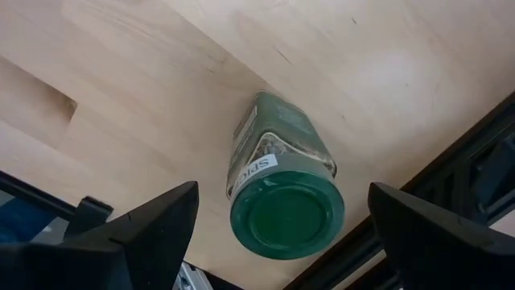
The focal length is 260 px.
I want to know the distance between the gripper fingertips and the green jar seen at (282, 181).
17 millimeters

